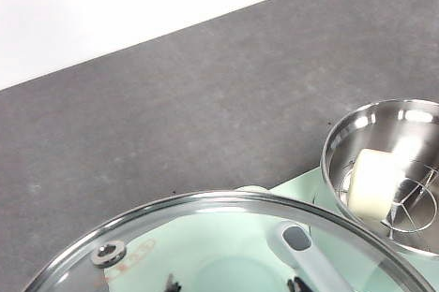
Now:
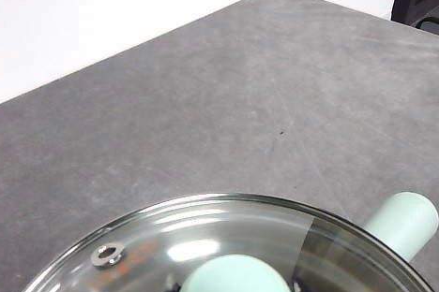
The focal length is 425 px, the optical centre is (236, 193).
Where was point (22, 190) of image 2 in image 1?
[263, 72]
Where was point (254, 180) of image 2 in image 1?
[425, 96]
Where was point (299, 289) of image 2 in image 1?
on the gripper
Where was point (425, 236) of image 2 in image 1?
out of view
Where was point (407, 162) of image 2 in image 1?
out of view
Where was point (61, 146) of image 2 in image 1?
[287, 46]
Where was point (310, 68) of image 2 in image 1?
out of view
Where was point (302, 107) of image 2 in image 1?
out of view
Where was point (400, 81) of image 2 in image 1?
out of view
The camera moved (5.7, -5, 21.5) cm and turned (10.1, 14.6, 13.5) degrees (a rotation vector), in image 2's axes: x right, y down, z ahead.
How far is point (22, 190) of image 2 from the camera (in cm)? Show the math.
In image 1: (263, 72)
Lens distortion: small
Without the rotation = (263, 72) rotated by (-10.1, -14.6, -13.5) degrees = (135, 158)
Shift in x = 135 - 22 = 113 px
Pixels from centre = 135 - 236 = -101 px
Depth = (focal length * move right - pixels from centre * move ahead) / shift = (425 * 5.7 - (-101) * 21.5) / 113 = (2422.5 - (-2171.5)) / 113 = 4594 / 113 = 40.7 cm
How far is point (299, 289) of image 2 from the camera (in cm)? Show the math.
In image 1: it moves with the camera, so can't triangulate
Depth by eye ≈ 11.1 cm
